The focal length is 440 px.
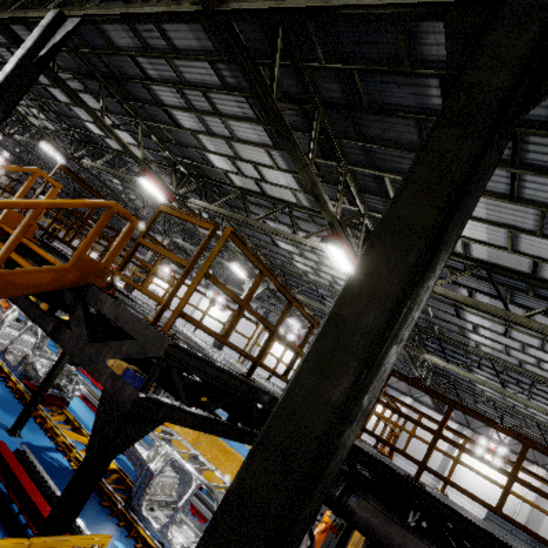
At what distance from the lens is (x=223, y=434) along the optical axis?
5868 mm

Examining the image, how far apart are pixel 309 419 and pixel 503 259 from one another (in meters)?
8.92

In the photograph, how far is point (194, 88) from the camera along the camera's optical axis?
1010cm

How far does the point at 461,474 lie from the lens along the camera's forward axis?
28921mm

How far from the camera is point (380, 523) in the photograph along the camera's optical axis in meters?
6.17

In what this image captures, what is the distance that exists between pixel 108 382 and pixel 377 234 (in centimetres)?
317

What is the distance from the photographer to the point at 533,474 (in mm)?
9543

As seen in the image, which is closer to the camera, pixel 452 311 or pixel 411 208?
pixel 411 208

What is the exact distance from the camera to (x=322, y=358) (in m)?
2.88

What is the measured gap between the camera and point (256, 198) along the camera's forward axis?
1504cm

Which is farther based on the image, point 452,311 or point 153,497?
point 452,311

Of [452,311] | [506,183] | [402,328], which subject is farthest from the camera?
[452,311]

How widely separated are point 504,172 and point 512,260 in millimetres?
3133

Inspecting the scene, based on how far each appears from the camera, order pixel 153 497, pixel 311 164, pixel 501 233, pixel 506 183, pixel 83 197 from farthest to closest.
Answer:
pixel 83 197, pixel 153 497, pixel 501 233, pixel 311 164, pixel 506 183

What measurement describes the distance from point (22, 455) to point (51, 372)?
1995 millimetres

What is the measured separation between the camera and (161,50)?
943 cm

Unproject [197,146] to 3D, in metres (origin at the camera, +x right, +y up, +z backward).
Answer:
(-2.46, 4.03, -13.52)

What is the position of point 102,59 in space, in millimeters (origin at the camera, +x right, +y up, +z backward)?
(-4643, 5776, -11225)

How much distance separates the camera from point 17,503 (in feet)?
25.5

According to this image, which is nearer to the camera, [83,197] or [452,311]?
[452,311]

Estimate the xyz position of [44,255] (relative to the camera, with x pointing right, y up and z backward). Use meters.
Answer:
(-2.95, 0.25, -5.39)

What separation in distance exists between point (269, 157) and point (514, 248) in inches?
234

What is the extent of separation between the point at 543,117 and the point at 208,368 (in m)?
5.49
